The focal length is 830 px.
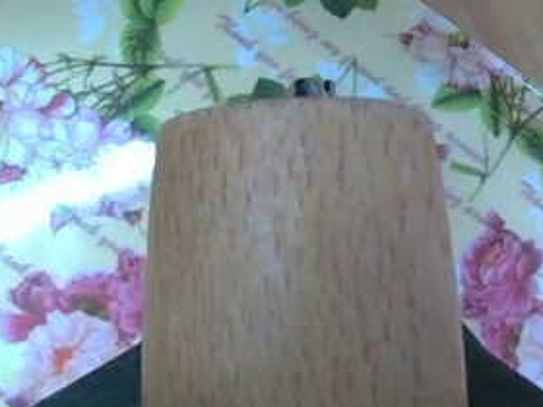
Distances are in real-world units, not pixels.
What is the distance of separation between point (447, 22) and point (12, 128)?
5.72 inches

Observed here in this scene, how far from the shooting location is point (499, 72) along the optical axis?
0.892ft

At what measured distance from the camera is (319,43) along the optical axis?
28.2 cm

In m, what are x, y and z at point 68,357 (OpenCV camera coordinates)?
(-0.062, 0.048, 0.269)

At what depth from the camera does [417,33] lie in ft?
0.91

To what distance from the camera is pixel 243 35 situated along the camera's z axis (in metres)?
0.28

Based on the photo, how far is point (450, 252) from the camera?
0.300ft

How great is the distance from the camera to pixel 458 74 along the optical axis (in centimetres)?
28.0

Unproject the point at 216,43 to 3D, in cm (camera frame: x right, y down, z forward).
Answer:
(-1.7, -5.3, 28.1)

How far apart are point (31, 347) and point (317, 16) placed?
0.14 metres

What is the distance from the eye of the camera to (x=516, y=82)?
0.27 m

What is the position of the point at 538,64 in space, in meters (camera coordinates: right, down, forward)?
(0.095, -0.049, 0.287)

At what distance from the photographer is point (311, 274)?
8.2 cm

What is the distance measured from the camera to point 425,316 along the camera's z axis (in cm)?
8.5

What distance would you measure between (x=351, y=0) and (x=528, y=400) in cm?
21.1

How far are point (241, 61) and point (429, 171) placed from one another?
0.20m

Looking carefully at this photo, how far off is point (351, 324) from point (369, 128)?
0.069 feet
